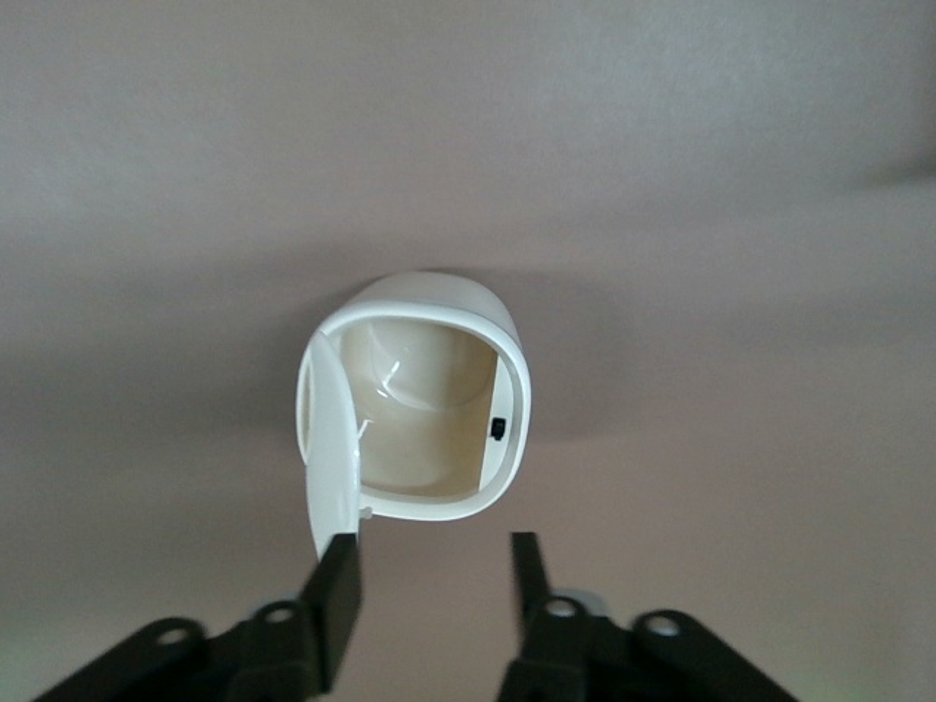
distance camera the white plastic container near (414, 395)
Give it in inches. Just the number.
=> 17.6
